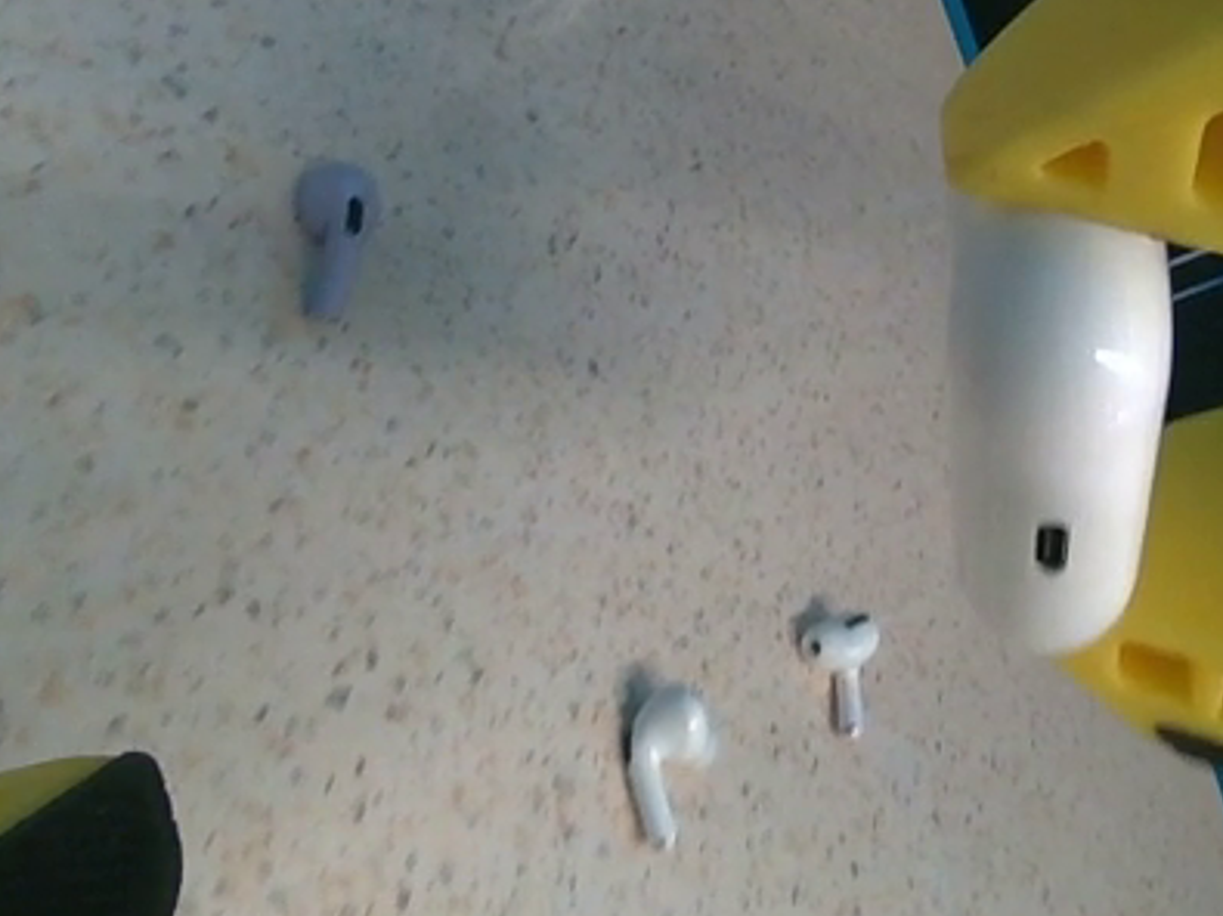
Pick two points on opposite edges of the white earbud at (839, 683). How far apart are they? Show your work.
Physical size ≈ 3.0 cm
Edge pixels: (839, 620), (839, 731)
Size in the image = 731 − 620 = 111 px
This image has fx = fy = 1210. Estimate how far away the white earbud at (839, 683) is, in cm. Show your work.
Distance from the camera = focal length × physical size ÷ size in the image = 1210 × 3.0 ÷ 111 = 32.7 cm
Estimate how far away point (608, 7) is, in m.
0.357
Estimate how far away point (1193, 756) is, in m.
0.159
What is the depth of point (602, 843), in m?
0.239
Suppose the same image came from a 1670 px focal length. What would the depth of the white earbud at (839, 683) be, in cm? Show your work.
Distance from the camera = focal length × physical size ÷ size in the image = 1670 × 3.0 ÷ 111 = 45.1 cm
